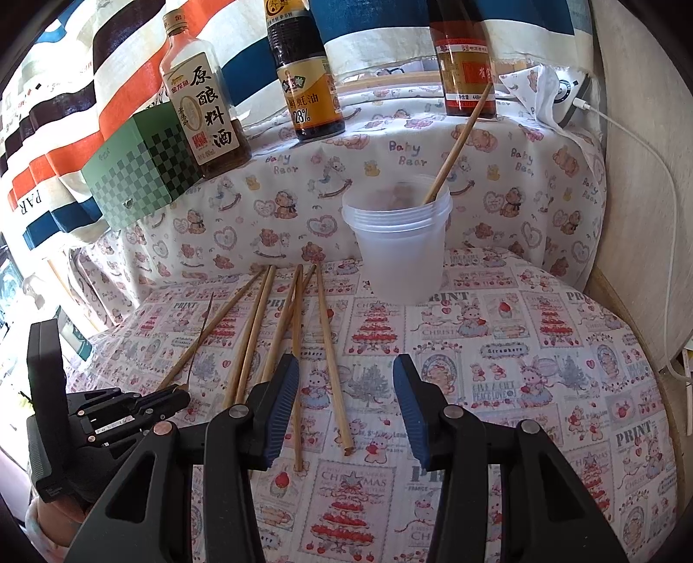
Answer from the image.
[request] In this picture, how far from the camera is the spot at pixel [253, 426]?
A: 11.4cm B: 7.3cm
[reply] B
[request] Is the spot at pixel [286, 451] further back in the scene than the spot at pixel [323, 194]?
A: No B: Yes
[reply] A
[request] distance camera the spot at pixel [185, 172]
A: 28.4cm B: 50.7cm
[reply] A
[request] Which of the spot at pixel [238, 281] and the spot at pixel [457, 215] is at the greater distance from the camera?
A: the spot at pixel [457, 215] B: the spot at pixel [238, 281]
[reply] B
[request] What's the range from the camera to the spot at pixel [266, 336]?
A: 26.6cm B: 14.1cm
[reply] A
[request] how far apart the spot at pixel [457, 215] and the spot at pixel [286, 451]
A: 28.8cm B: 42.6cm C: 13.2cm D: 19.5cm
[reply] A
